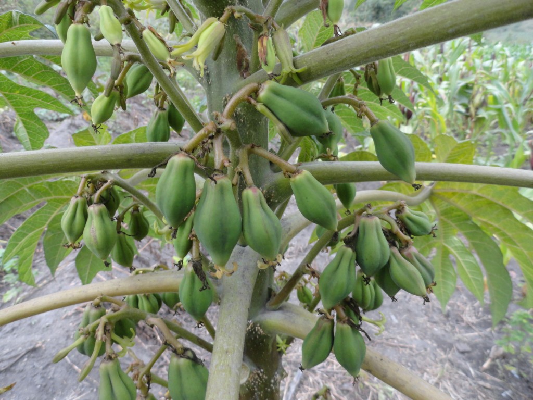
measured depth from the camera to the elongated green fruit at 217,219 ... 53.0 centimetres
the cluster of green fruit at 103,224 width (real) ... 9.7 centimetres
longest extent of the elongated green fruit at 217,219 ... 8.4 centimetres
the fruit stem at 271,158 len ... 5.5 centimetres
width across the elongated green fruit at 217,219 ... 4.3 centimetres
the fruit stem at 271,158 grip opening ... 0.8 centimetres
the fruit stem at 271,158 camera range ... 55.7 centimetres
